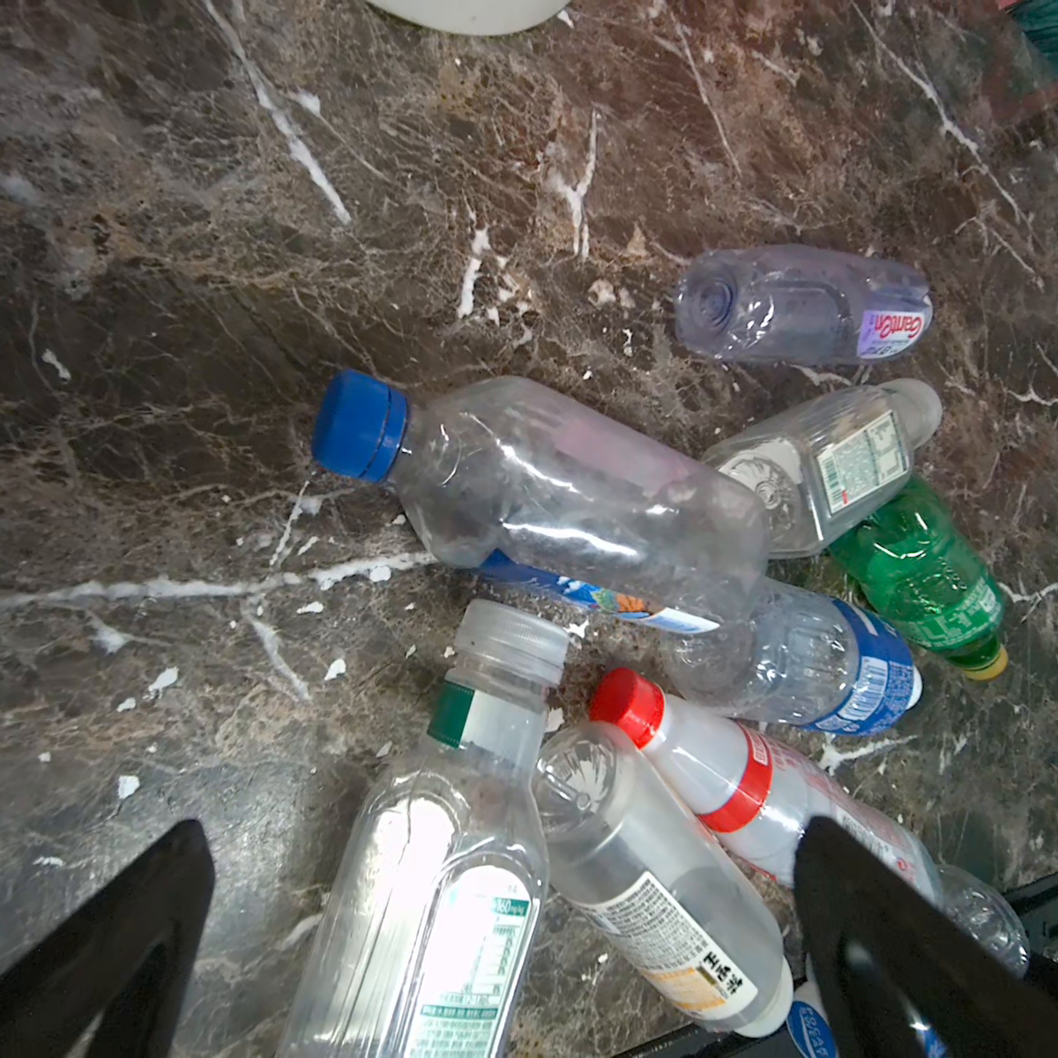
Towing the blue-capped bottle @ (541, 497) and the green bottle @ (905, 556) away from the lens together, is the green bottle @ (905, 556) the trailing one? No.
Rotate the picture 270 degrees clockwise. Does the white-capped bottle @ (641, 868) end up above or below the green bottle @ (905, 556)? Below.
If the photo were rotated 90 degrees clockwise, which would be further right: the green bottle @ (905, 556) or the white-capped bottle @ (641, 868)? The green bottle.
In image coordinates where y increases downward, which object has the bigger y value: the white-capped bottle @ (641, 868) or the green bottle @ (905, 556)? The white-capped bottle.
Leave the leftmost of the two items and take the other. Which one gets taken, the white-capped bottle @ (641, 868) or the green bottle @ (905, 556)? The green bottle.
